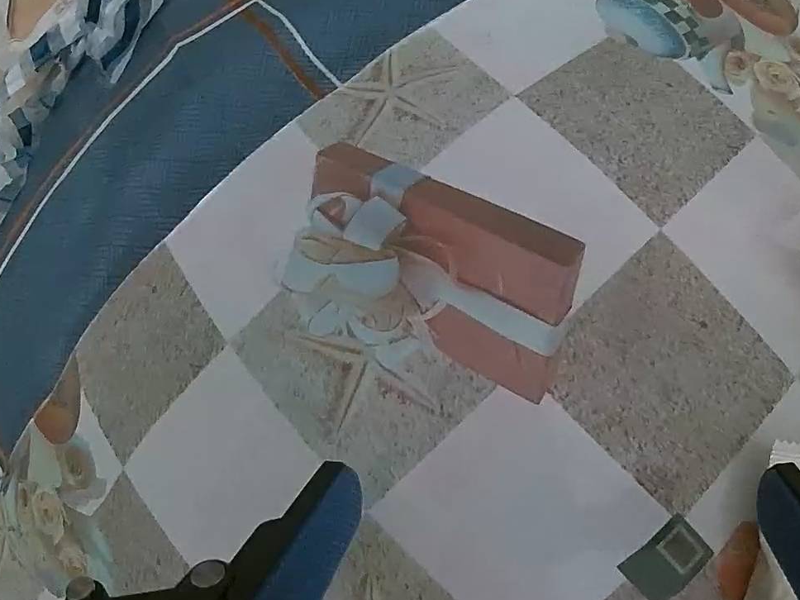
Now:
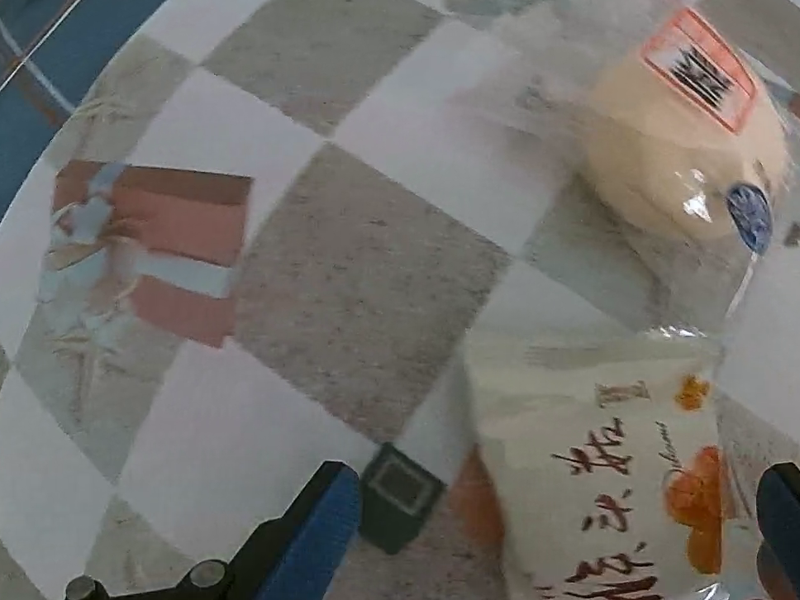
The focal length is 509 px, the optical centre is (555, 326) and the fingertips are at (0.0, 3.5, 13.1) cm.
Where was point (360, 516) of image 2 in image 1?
[640, 571]
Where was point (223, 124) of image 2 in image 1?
[545, 171]
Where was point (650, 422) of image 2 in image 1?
out of view
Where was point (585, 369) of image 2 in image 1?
out of view
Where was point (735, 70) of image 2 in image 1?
out of view
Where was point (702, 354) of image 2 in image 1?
out of view
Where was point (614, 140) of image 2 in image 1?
out of view
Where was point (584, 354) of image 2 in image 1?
out of view
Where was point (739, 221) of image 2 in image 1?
out of view
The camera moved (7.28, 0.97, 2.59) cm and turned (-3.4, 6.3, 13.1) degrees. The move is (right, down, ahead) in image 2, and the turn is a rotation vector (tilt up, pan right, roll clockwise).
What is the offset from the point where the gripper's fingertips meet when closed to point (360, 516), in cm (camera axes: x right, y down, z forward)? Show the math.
Same point in image 1: (640, 571)
Lens distortion: too large to triangulate
Depth ≈ 11.5 cm
Right of the camera ≈ -4.9 cm
Down from the camera ≈ 4.8 cm
From the fingertips = (right, down, depth) - fingertips = (-4.9, 4.8, 11.5) - (0.0, 3.5, 13.1) = (-4.9, 1.3, -1.6) cm
Between the fingers? maybe
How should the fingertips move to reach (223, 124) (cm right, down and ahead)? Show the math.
Same point in image 1: (545, 171)
Lens distortion: too large to triangulate
Depth ≈ 12.4 cm
Right of the camera ≈ -10.3 cm
Down from the camera ≈ -6.3 cm
From the fingertips = (right, down, depth) - fingertips = (-10.3, -6.3, 12.4) - (0.0, 3.5, 13.1) = (-10.3, -9.8, -0.7) cm
Between the fingers? no
